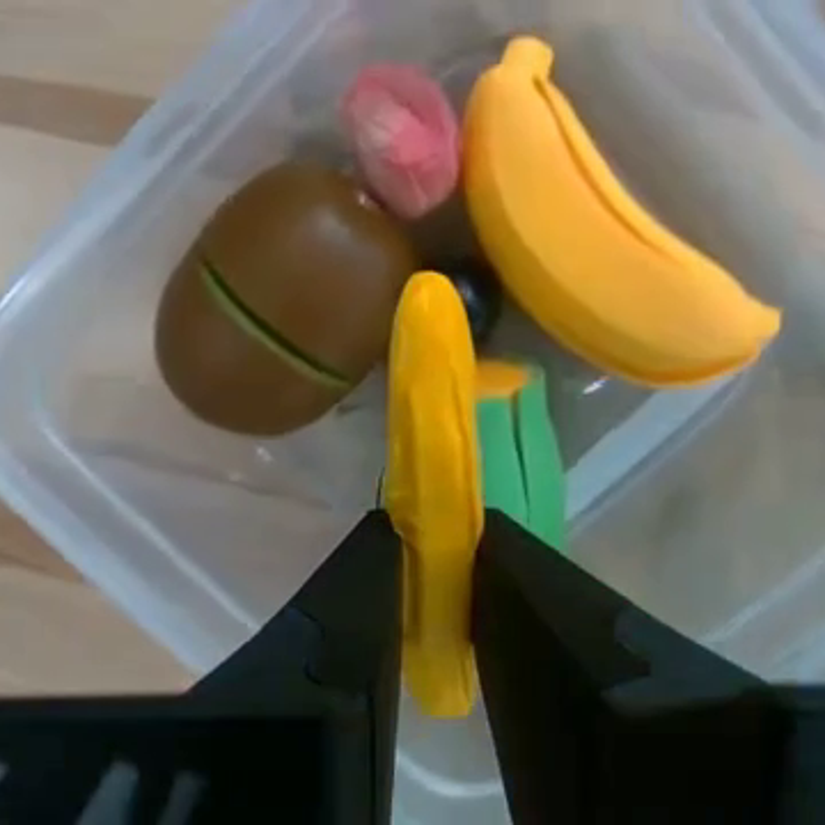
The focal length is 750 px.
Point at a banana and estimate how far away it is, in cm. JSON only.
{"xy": [635, 301], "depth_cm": 17.1}
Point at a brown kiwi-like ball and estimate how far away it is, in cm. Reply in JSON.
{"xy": [273, 324], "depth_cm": 16.2}
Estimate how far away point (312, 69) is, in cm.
19.6
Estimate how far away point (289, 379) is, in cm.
16.8
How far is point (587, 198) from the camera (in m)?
0.169
